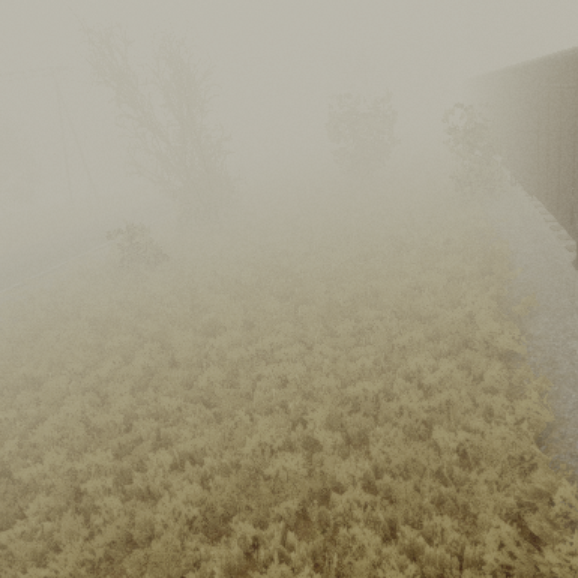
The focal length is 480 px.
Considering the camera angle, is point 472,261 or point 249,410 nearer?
point 249,410

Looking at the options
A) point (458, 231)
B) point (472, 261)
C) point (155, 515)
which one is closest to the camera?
point (155, 515)

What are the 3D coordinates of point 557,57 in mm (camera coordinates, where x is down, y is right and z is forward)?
(-5114, 5938, 10745)

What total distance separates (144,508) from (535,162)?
13.7 meters

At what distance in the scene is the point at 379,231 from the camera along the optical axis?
63.9 feet

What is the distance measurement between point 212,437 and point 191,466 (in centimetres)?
63

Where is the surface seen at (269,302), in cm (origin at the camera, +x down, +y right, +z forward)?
(39, -57, 1362)

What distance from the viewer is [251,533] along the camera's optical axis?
6.28m

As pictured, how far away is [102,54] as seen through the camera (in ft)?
74.2

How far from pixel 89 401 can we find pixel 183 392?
7.37 ft

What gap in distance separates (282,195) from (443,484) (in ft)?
85.7

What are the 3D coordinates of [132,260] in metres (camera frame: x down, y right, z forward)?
(-1.16, -6.41, 19.62)

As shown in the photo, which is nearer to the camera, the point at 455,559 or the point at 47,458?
the point at 455,559

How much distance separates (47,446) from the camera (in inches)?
355

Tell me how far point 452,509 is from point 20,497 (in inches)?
276

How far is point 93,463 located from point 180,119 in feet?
66.3

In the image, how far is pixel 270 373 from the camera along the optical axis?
10091mm

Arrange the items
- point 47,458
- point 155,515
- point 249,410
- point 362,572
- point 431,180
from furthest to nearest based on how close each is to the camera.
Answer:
point 431,180
point 249,410
point 47,458
point 155,515
point 362,572

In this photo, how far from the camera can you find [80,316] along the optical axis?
16425 mm

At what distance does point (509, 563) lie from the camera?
5.38 meters

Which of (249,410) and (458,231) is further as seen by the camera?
(458,231)
